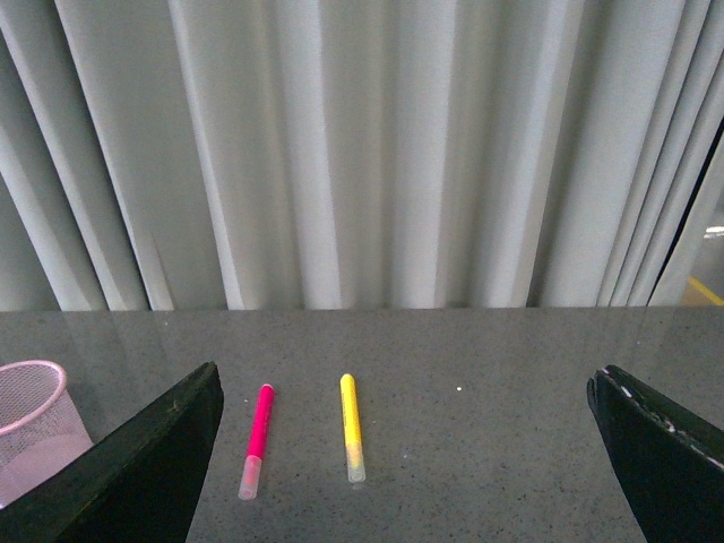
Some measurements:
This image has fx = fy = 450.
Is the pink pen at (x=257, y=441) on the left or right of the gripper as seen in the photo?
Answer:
Left, no doubt.
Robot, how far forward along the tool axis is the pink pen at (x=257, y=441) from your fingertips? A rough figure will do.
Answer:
Something like 22 cm.
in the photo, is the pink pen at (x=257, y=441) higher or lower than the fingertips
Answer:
The pink pen at (x=257, y=441) is lower in the photo.
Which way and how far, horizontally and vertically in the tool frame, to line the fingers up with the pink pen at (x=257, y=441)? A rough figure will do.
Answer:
Move the gripper 11 cm left and 29 cm down.
